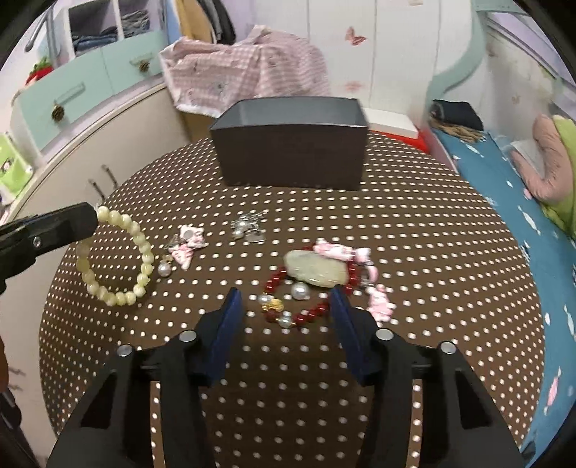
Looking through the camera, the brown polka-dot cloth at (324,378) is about 11.1 cm away.
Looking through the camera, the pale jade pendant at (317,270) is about 14.3 cm away.
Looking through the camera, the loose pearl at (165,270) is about 16.2 cm away.
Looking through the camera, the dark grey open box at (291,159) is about 19.2 cm away.
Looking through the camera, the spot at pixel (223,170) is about 21.6 cm away.
